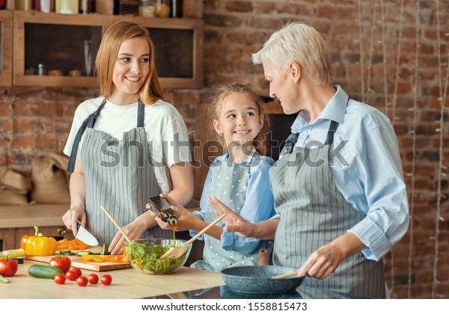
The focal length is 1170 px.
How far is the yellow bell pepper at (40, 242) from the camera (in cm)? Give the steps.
Edges: (20, 242), (56, 242)
Real size ≈ 12.7 cm
Size in the image = 56 − 20 = 36 px
Distance = focal length × real size ÷ size in the image = 1170 × 12.7 ÷ 36 = 412.8 cm
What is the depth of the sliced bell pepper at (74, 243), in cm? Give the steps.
Edges: (56, 246), (88, 246)
Real size ≈ 11.6 cm
Size in the image = 88 − 56 = 32 px
Distance = focal length × real size ÷ size in the image = 1170 × 11.6 ÷ 32 = 424.1 cm
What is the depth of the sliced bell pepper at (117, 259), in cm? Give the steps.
Edges: (104, 259), (127, 259)
Real size ≈ 7.8 cm
Size in the image = 127 − 104 = 23 px
Distance = focal length × real size ÷ size in the image = 1170 × 7.8 ÷ 23 = 396.8 cm
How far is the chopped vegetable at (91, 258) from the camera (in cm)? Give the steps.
Edges: (80, 257), (104, 259)
Real size ≈ 7.9 cm
Size in the image = √((104 − 80)² + (259 − 257)²) = 24 px
Distance = focal length × real size ÷ size in the image = 1170 × 7.9 ÷ 24 = 385.1 cm
